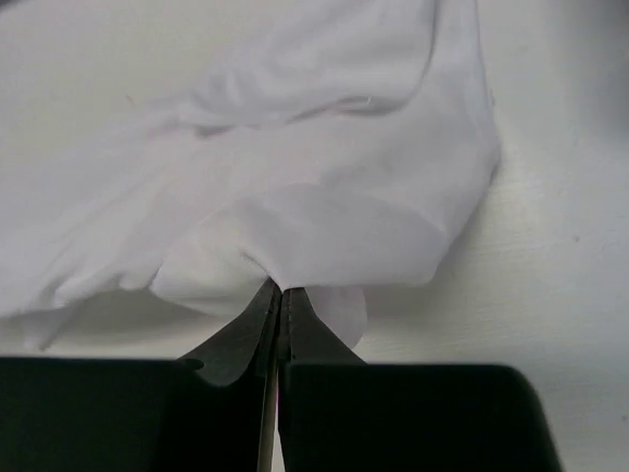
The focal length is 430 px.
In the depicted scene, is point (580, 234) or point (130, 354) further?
point (130, 354)

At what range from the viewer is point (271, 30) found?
14.62 inches

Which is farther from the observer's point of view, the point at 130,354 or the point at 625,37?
the point at 130,354

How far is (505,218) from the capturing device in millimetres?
300

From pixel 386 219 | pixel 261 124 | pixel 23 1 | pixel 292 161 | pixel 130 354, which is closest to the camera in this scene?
pixel 386 219

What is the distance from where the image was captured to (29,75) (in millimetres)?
471

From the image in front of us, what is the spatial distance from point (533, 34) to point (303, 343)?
0.32m

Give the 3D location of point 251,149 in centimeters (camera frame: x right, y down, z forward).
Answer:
(-5.2, -7.1, 35.1)

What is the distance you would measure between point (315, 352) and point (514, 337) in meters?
0.25

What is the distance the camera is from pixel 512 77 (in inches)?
12.12

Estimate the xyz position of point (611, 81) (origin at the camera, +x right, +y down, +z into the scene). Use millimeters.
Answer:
(198, -103, 288)

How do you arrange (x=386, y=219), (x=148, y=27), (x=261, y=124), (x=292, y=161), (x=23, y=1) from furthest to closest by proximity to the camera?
1. (x=23, y=1)
2. (x=148, y=27)
3. (x=261, y=124)
4. (x=292, y=161)
5. (x=386, y=219)

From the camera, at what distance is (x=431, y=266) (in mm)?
285

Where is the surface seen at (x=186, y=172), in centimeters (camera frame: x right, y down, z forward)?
(-11.3, -5.6, 37.1)

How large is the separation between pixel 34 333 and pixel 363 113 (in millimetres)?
399

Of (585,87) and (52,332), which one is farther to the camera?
(52,332)

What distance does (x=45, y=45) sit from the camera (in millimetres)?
468

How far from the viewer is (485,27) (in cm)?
31.7

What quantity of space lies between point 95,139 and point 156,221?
0.452 ft

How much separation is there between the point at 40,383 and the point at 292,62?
1.172 feet

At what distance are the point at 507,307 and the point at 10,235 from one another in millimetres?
476

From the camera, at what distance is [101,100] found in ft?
1.42

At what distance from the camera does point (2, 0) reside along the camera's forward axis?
50.7 centimetres
